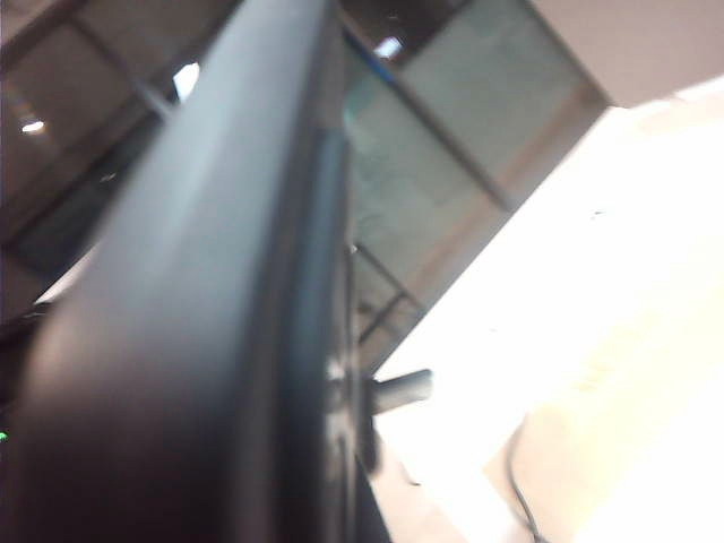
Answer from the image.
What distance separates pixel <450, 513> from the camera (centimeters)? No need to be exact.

Approx. 53 centimeters.

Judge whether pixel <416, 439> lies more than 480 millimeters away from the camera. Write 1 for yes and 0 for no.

1

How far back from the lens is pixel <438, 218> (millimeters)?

Approx. 3292 millimeters.

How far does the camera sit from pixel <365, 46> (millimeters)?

Approx. 3164 millimeters.

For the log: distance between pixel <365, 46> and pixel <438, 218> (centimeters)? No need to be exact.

Approx. 115 centimeters.

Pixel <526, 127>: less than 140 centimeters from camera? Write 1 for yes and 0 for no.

0

